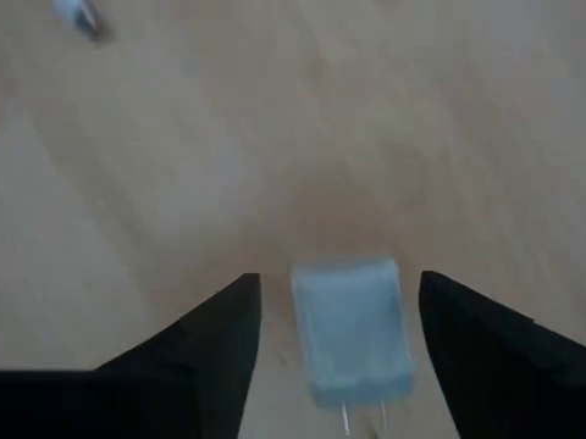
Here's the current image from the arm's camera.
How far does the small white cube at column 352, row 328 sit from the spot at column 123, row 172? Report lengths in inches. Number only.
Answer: 3.9
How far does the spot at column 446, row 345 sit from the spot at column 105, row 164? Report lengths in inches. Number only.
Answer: 5.0
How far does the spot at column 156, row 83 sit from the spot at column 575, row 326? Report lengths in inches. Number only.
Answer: 7.0
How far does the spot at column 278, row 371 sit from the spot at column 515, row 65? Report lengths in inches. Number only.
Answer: 5.6
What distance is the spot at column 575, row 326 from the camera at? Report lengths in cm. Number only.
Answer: 14.3
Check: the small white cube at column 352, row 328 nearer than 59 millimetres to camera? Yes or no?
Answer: no
